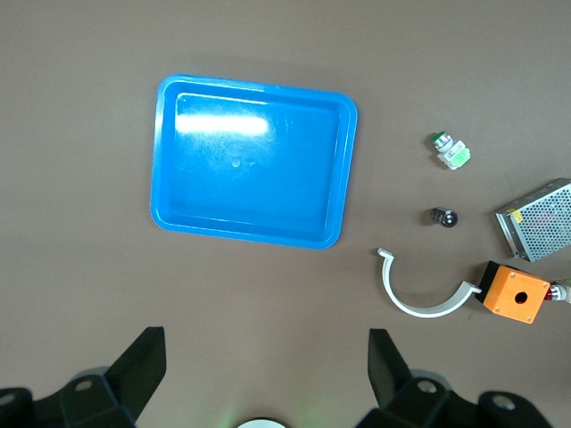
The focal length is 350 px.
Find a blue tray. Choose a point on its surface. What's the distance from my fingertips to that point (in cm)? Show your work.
Where the fingertips would meet: at (266, 348), depth ~ 16.4 cm
Blue tray: at (252, 156), depth ~ 60.6 cm
Forward = object depth - fingertip depth = 60.6 - 16.4 = 44.2 cm
Right of the fingertips ~ -5.2 cm
Down from the fingertips ~ -17.0 cm
Straight-line distance = sqrt(forward**2 + right**2 + down**2) = sqrt(44.2**2 + (-5.2)**2 + (-17.0)**2) = 47.6 cm
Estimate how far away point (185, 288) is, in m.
0.652
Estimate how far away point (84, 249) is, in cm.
64.2
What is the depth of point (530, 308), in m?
0.583
